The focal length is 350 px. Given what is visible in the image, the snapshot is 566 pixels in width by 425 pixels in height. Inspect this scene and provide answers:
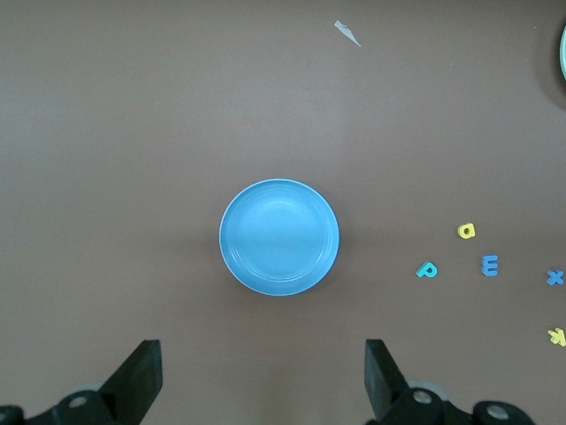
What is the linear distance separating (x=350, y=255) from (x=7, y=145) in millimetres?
609

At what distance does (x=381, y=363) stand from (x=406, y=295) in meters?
0.520

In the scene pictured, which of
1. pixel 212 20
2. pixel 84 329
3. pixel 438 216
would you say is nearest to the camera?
pixel 212 20

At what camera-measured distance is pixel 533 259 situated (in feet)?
1.937

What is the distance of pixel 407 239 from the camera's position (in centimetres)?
59.0

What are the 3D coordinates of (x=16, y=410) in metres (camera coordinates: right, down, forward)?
(-0.077, 0.057, 0.099)

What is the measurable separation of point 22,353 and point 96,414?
2.341ft

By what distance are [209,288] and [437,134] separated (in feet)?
1.529

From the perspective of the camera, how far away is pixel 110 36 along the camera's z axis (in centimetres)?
55.4

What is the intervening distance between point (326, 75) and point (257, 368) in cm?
52.5

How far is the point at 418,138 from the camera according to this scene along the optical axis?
566 mm

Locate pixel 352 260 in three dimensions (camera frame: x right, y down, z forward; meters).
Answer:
(0.121, 0.084, 0.597)

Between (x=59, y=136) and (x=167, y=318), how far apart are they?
36.0cm

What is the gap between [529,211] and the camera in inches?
22.80

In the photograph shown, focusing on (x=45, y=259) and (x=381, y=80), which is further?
(x=45, y=259)

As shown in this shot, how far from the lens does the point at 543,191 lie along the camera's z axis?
0.574 m

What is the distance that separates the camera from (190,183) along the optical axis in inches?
22.99

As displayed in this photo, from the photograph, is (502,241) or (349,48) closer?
(349,48)

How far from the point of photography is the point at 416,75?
55.3 centimetres

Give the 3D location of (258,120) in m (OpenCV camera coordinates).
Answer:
(-0.041, -0.150, 0.568)

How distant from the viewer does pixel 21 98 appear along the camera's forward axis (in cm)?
57.0

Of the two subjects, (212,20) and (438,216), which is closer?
(212,20)

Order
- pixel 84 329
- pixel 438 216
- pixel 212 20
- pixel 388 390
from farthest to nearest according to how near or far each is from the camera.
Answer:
pixel 84 329 > pixel 438 216 > pixel 212 20 > pixel 388 390
